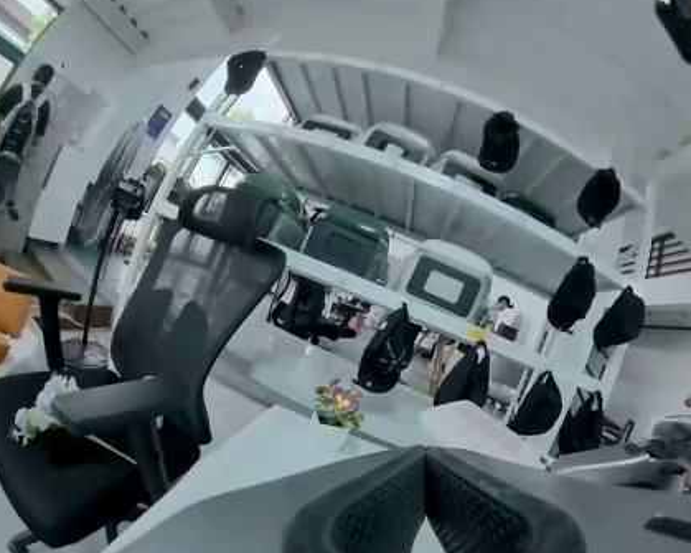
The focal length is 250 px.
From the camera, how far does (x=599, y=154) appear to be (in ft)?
3.685

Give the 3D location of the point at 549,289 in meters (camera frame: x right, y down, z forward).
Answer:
(1.079, 0.025, 1.050)

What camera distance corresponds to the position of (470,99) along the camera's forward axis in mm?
811

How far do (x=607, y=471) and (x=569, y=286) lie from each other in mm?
716

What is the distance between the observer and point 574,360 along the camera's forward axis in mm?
910

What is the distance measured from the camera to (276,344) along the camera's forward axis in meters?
1.133

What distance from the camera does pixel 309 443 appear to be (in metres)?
0.442

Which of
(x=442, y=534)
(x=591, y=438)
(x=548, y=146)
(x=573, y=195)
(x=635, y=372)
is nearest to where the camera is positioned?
(x=442, y=534)

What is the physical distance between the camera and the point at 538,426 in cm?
48.5

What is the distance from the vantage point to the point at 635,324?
0.458 meters

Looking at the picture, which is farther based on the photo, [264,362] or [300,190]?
[300,190]

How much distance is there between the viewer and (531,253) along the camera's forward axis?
33.14 inches

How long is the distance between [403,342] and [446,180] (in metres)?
0.535

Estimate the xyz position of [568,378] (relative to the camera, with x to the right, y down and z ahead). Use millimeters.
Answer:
(711, 312, 548)

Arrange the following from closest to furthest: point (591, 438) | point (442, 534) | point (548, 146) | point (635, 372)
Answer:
1. point (442, 534)
2. point (591, 438)
3. point (548, 146)
4. point (635, 372)

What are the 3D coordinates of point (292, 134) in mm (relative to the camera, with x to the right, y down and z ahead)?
(-209, -517, 914)

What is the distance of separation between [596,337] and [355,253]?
910 millimetres

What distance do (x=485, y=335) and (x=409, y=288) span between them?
292 mm

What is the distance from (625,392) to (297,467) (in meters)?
5.263

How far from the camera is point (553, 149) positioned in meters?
0.756

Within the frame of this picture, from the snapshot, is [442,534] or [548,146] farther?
[548,146]

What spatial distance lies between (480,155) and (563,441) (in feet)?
3.534

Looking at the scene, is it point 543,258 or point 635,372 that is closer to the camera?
point 543,258
